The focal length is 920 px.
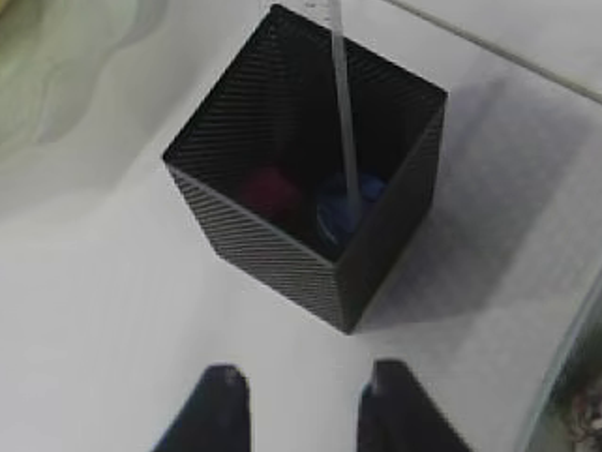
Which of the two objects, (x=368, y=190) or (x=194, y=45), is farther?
(x=194, y=45)

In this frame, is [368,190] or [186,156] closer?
[186,156]

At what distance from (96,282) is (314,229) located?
0.335 feet

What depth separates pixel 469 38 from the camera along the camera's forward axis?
1.424 ft

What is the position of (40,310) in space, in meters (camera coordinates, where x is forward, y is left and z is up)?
(0.409, 0.115, -0.037)

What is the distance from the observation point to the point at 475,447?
0.373 meters

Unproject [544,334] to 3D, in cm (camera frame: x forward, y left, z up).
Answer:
(38.4, -10.1, -4.5)

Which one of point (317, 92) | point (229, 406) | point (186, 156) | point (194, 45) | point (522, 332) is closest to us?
point (229, 406)

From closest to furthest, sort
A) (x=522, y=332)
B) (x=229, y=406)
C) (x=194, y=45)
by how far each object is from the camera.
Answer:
(x=229, y=406) < (x=522, y=332) < (x=194, y=45)

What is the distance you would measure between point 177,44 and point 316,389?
7.12 inches

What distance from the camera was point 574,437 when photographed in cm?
35.8

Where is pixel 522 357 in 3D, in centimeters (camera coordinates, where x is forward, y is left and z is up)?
(38.2, -9.1, -5.4)

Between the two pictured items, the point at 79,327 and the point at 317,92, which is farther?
the point at 79,327

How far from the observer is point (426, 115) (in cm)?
31.8

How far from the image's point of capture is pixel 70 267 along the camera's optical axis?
16.31 inches

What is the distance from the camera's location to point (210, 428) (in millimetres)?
97

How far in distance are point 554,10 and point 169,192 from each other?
0.200m

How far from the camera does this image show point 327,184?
38.7 cm

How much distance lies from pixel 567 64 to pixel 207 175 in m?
0.184

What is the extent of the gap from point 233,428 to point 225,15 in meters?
0.374

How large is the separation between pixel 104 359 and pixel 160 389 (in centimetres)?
2.9

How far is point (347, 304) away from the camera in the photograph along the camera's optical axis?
0.348 metres

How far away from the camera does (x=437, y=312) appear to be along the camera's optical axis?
1.283 ft
